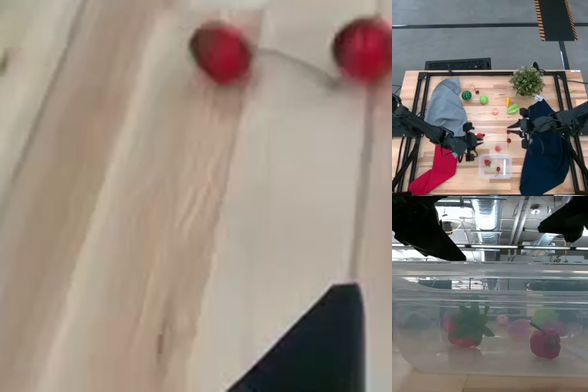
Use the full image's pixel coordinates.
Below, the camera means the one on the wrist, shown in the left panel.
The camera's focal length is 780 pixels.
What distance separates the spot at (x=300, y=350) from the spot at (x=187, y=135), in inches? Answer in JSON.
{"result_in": 8.0}
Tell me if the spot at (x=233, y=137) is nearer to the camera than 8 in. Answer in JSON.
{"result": false}
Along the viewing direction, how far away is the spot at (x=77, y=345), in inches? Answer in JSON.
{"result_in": 9.6}
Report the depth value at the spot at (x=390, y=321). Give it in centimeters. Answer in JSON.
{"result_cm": 22.0}
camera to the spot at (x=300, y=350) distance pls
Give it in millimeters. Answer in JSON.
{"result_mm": 81}
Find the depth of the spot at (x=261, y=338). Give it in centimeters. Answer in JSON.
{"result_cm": 22.8}
